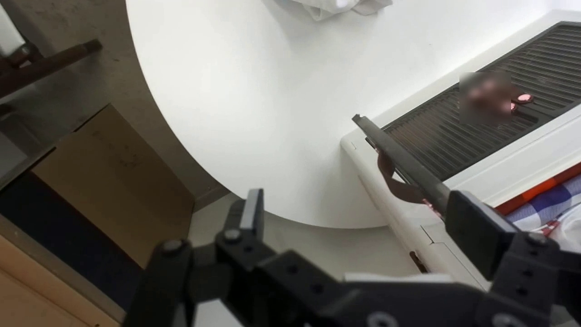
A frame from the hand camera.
From the lens, point (558, 17) is about 58.8 cm away.
Point (417, 142) is at a depth of 54.7 cm.
Relative to the camera, point (442, 93) sits at a depth of 60.6 cm.
The z-distance from the camera to point (537, 208) is 40.4 cm.
Depth-wise, point (154, 210) exceeds point (295, 147) by 51.2 cm.
